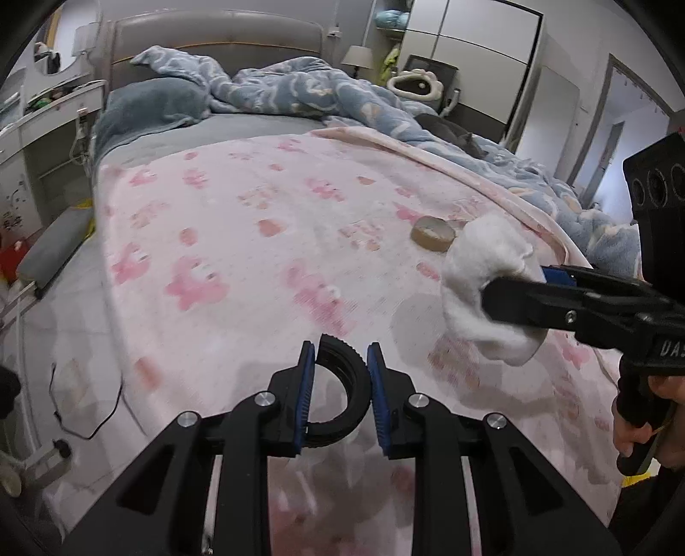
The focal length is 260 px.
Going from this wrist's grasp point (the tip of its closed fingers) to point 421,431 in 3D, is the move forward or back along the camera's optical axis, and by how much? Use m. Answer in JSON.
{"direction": "back", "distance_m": 0.064}

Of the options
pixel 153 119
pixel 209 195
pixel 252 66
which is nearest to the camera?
pixel 209 195

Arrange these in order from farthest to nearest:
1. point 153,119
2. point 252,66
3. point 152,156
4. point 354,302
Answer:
point 252,66
point 153,119
point 152,156
point 354,302

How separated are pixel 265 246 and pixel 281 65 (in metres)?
1.558

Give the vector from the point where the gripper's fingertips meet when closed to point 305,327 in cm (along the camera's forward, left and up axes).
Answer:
(5.5, 2.5, 0.3)

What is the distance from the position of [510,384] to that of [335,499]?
161mm

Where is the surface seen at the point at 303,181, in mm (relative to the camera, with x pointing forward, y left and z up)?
(352, 52, 145)

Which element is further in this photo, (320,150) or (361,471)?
(320,150)

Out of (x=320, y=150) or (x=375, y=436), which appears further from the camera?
(x=320, y=150)

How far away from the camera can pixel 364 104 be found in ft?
1.681

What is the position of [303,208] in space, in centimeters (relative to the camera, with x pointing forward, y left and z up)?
(29.9, 4.4, 8.8)

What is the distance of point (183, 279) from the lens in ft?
0.646

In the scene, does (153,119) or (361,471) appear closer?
(361,471)

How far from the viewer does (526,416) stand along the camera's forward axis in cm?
15.0

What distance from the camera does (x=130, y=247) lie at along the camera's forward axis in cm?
21.4

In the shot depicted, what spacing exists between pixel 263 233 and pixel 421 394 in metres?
0.220

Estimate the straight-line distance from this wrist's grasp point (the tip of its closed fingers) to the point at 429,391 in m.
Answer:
0.080

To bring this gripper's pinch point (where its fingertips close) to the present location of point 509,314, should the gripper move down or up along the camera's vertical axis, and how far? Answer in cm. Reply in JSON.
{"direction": "up", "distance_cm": 2.2}

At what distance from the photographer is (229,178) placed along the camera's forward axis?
328 mm

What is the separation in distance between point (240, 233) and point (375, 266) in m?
0.137

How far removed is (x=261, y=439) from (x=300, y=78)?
2.941 feet

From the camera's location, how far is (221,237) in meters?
0.238

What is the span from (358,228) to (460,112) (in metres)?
2.024

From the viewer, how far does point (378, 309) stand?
0.688ft

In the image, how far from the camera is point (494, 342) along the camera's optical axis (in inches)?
3.80

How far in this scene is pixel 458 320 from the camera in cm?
10.8

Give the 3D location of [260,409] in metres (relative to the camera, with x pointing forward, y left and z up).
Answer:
(0.072, 0.025, -0.039)
